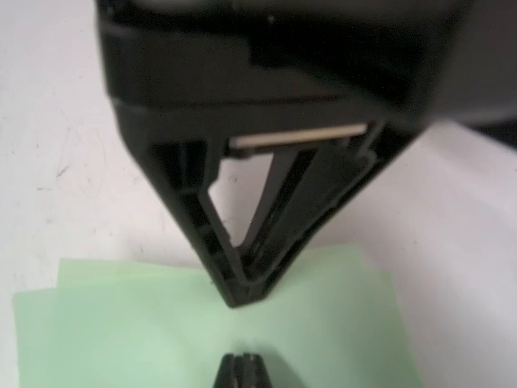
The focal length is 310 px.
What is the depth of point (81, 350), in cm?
9.6
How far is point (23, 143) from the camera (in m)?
0.137
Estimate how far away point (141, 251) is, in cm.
11.5
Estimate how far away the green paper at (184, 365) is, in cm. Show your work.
Real size ≈ 12.4 cm
Opposite edges: (20, 374), (409, 354)
Apparent size = √((409 − 20)² + (374 − 354)²) = 390 px
Depth = focal length × real size / apparent size = 310 × 12.4 / 390 = 9.9 cm
